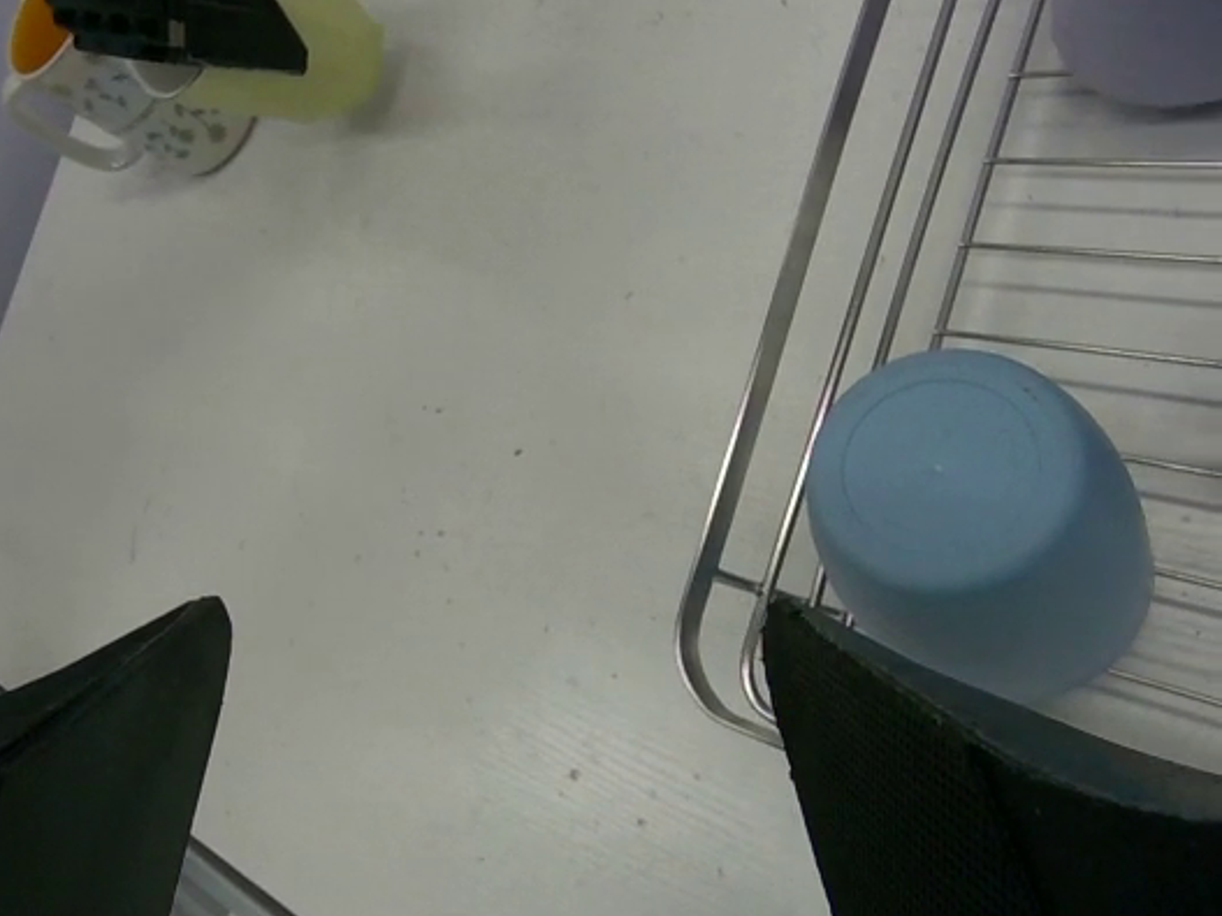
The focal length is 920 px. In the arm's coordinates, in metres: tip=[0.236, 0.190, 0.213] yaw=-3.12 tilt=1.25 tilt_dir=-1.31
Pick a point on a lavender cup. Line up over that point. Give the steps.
Lavender cup: pixel (1142, 5)
Going straight down, the gripper lands at: (834, 679)
Error right in the image: about 0.116 m
Error up in the image: about 0.162 m
Image right, in the arm's axes = (cos(yaw), sin(yaw)) = (cos(-3.12), sin(-3.12)) = (-1.000, -0.022)
Image up, in the arm's axes = (-sin(yaw), cos(yaw)) = (0.022, -1.000)
Move = error right * image right + error up * image up = 0.116 * (-1.000, -0.022) + 0.162 * (0.022, -1.000) = (-0.112, -0.165) m
Target = tip + move = (0.236, 0.190) + (-0.112, -0.165) = (0.124, 0.025) m
Length of the move = sqrt((-0.112)^2 + (-0.165)^2) = 0.199 m
Lined up to begin with (within 0.02 m)? 0.199 >= 0.02, so no
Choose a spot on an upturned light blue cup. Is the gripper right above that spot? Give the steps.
Upturned light blue cup: pixel (979, 515)
Going straight down, the gripper lands at: (834, 679)
Error right in the image: about 0.065 m
Error up in the image: about 0.019 m
Image right, in the arm's axes = (cos(yaw), sin(yaw)) = (cos(-3.12), sin(-3.12)) = (-1.000, -0.022)
Image up, in the arm's axes = (-sin(yaw), cos(yaw)) = (0.022, -1.000)
Move = error right * image right + error up * image up = 0.065 * (-1.000, -0.022) + 0.019 * (0.022, -1.000) = (-0.065, -0.020) m
Target = tip + move = (0.236, 0.190) + (-0.065, -0.020) = (0.171, 0.170) m
Length of the move = sqrt((-0.065)^2 + (-0.020)^2) = 0.068 m
Lined up (within 0.02 m)? 0.068 >= 0.02, so no
